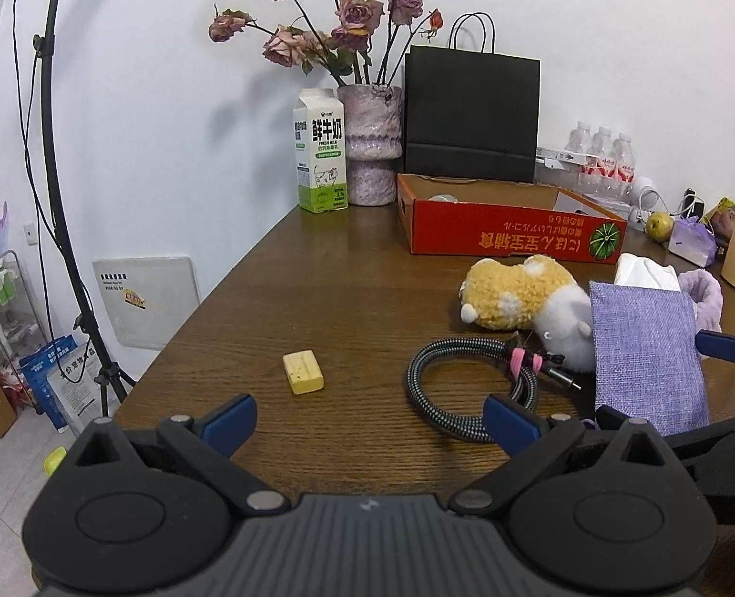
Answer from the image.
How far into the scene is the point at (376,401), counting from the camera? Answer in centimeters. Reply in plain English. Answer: The point at (376,401) sits about 22.4 cm away.
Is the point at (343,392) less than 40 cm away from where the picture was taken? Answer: Yes
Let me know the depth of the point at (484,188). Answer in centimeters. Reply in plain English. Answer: The depth is 62.0 cm.
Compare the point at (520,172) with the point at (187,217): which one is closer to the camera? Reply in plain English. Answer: I'd say the point at (520,172).
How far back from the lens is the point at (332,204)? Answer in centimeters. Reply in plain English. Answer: It's 65.1 cm away.
